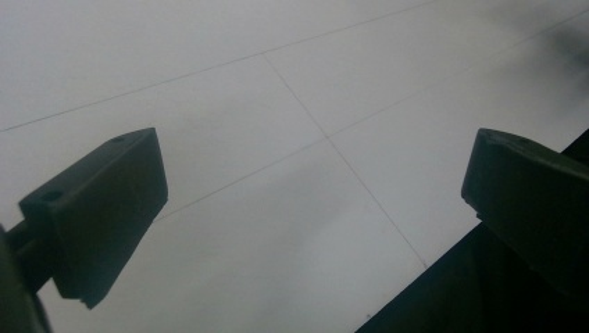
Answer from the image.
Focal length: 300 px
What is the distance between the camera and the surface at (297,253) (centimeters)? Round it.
17

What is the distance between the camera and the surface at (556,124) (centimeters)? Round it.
28

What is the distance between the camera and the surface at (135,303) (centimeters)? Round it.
15

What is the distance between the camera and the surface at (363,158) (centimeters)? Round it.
22

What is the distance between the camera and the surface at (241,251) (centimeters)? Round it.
17

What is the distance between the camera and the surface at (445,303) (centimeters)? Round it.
18

